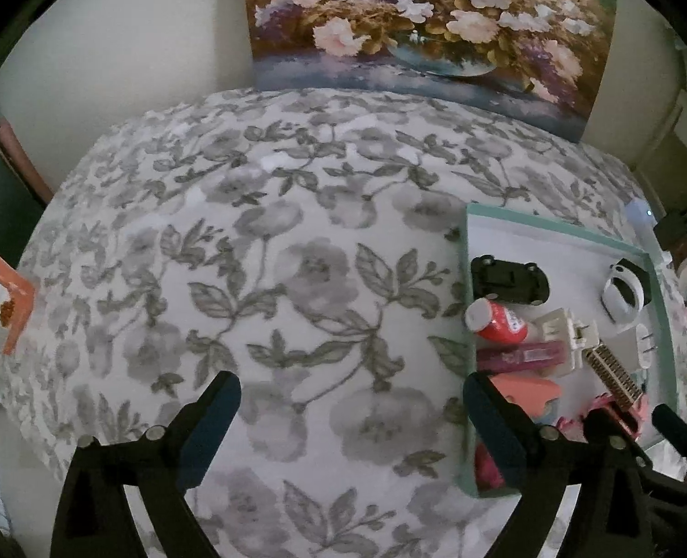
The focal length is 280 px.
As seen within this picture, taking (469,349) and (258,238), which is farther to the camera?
(258,238)

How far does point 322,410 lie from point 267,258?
13.5 centimetres

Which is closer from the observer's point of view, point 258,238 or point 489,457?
point 489,457

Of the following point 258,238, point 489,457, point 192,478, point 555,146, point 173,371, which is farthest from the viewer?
point 555,146

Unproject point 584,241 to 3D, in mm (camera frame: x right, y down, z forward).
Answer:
(265, -47, 223)

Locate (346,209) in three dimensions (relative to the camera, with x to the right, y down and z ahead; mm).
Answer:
(2, -66, 261)

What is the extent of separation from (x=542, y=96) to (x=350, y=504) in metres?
0.582

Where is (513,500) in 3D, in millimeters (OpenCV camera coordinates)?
(130, 168, 134)

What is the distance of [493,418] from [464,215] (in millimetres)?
187

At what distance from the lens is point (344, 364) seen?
0.646ft

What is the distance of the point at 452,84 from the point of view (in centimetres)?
34.4

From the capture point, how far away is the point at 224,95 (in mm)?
424

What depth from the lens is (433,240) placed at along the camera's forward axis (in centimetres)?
24.2

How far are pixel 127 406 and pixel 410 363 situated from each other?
0.830ft

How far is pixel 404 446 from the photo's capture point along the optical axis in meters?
0.167

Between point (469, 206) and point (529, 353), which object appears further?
point (469, 206)

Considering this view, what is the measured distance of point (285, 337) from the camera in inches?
8.19

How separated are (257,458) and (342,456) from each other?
0.062m

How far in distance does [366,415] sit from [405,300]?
0.093 m

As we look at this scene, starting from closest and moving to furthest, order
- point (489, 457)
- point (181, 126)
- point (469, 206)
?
point (489, 457)
point (469, 206)
point (181, 126)

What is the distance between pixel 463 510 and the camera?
137 millimetres

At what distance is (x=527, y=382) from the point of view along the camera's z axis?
0.158 m

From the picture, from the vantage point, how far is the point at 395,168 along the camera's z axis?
286mm
